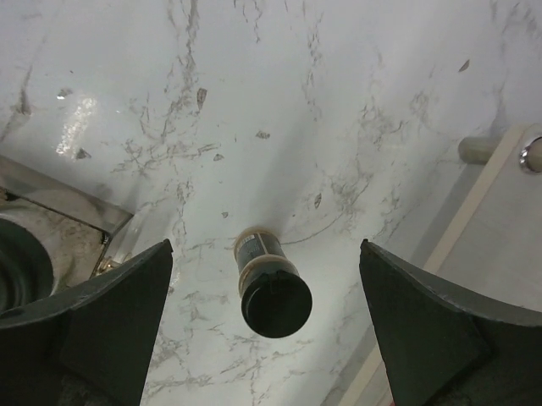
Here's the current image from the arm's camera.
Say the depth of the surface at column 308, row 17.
25.8 centimeters
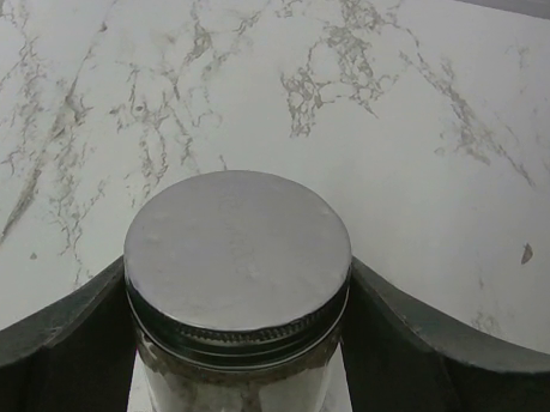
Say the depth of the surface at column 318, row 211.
13.1 centimeters
